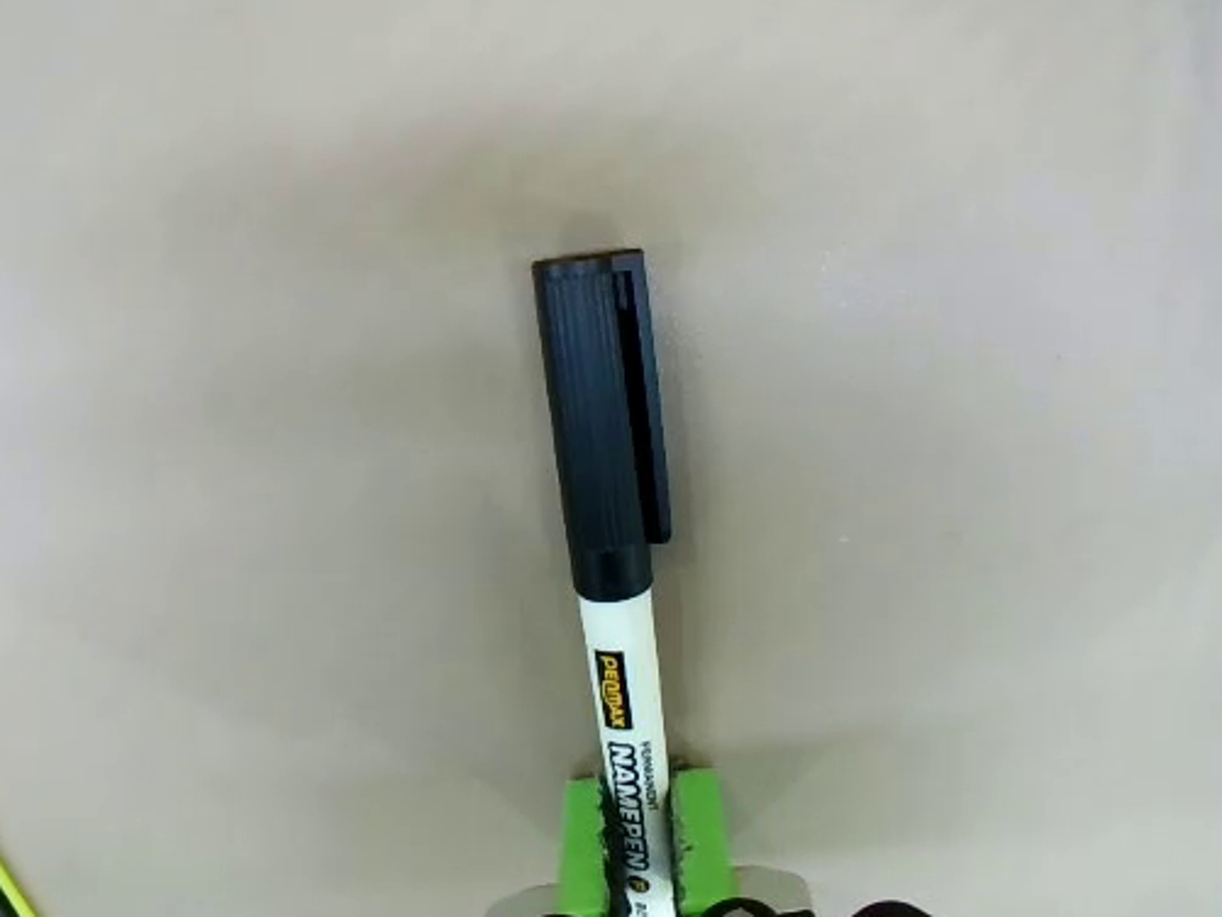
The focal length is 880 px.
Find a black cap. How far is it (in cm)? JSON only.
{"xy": [593, 298], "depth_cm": 11.1}
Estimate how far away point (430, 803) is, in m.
0.159
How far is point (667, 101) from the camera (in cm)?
11.5
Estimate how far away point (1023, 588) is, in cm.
13.9
